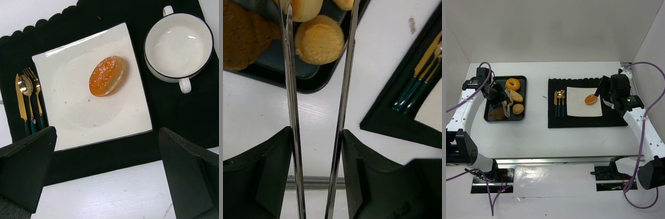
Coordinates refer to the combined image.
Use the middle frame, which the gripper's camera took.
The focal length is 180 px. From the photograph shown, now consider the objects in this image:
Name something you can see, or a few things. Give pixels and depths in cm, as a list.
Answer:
- round bun (319, 38): 23.0 cm

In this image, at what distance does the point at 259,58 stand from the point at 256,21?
0.062 metres

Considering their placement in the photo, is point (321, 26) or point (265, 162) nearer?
point (265, 162)

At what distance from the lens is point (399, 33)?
1.055 ft

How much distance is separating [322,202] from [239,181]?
0.510m

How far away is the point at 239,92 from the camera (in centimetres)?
26.1

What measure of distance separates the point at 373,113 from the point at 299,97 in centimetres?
17.0

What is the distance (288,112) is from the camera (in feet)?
1.026

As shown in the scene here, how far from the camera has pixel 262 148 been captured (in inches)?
3.72

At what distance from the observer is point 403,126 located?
1.502ft

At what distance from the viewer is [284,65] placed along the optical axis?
0.267 m

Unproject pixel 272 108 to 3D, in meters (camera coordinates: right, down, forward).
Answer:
(-0.100, -0.003, 0.296)

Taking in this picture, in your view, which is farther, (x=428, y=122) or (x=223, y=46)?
(x=428, y=122)

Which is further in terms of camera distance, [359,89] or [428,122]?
[428,122]

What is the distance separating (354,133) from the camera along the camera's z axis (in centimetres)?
41.6

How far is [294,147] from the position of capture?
14.7cm

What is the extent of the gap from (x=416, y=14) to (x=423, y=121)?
26.6 centimetres

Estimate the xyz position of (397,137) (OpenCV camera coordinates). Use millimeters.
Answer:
(170, 75, 479)
